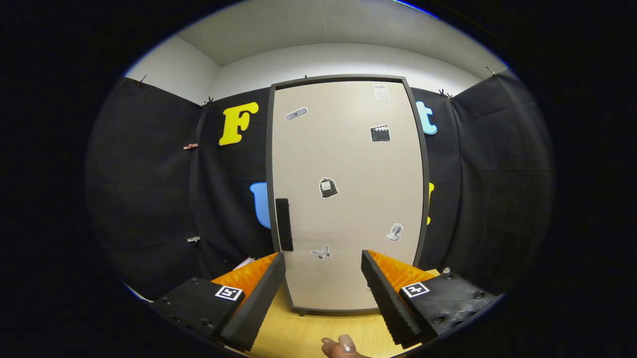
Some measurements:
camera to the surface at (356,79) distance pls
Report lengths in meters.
~0.348 m
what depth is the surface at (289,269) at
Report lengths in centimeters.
~39.5 cm
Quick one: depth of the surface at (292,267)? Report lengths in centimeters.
~39.3 cm
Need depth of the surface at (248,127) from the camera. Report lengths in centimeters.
~88.3 cm
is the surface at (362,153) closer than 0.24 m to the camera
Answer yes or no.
no
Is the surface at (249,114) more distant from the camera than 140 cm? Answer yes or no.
no
